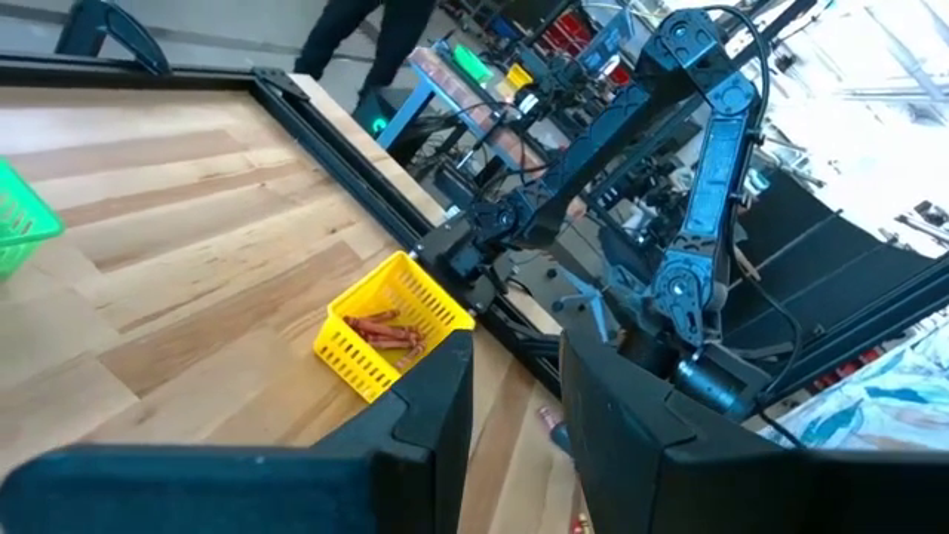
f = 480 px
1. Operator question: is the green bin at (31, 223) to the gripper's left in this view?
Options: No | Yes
Yes
